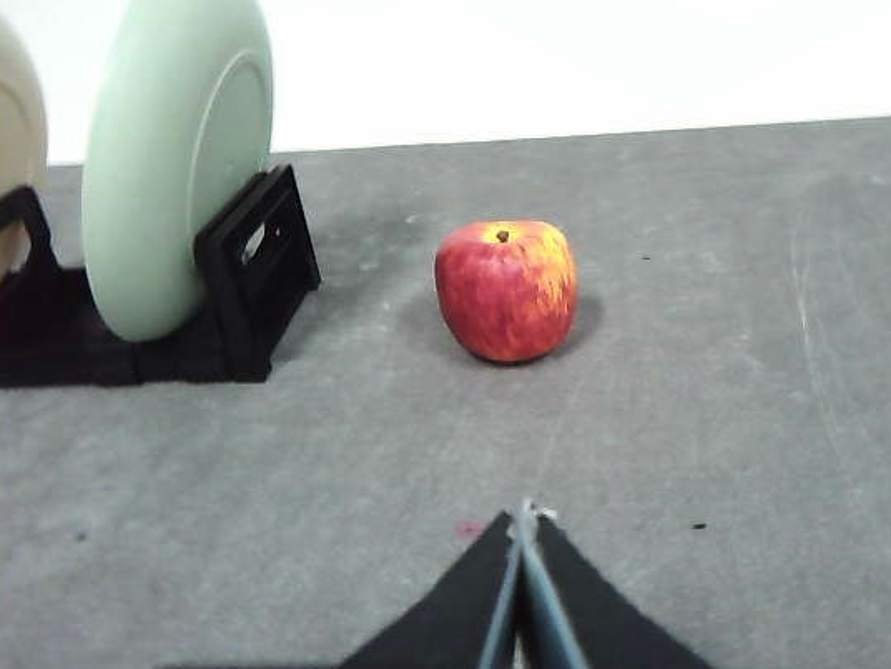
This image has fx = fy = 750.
Can you tell whether the apple is broader than 6 inches? Return a boolean. false
What's the z-distance of the plate @ <182, 122> from the camera, in inches? 12.7 inches
In the actual world, the apple @ <504, 272> is how far from the plate @ <182, 122>, in inches? 6.0 inches
